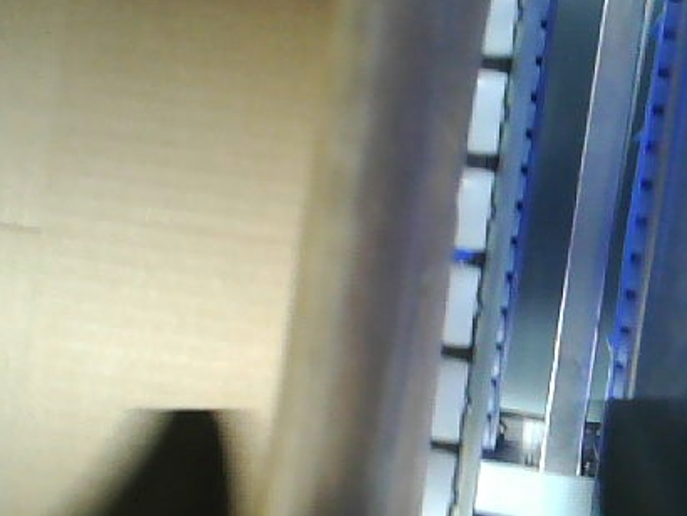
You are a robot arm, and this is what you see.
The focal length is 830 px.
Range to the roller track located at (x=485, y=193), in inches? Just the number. 12.1
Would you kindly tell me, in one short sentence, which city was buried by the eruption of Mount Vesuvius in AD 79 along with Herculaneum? Pompeii was buried by that eruption.
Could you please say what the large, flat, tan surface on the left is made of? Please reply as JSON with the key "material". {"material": "cardboard"}
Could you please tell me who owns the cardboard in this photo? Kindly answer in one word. Unknown
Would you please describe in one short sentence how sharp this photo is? The photo is rather blurry, especially in the nearest parts.
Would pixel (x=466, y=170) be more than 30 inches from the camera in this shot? No
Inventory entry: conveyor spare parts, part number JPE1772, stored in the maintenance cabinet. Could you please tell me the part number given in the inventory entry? Part number JPE1772
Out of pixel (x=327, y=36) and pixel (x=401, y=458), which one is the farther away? pixel (x=327, y=36)
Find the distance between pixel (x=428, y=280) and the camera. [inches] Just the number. 3.2
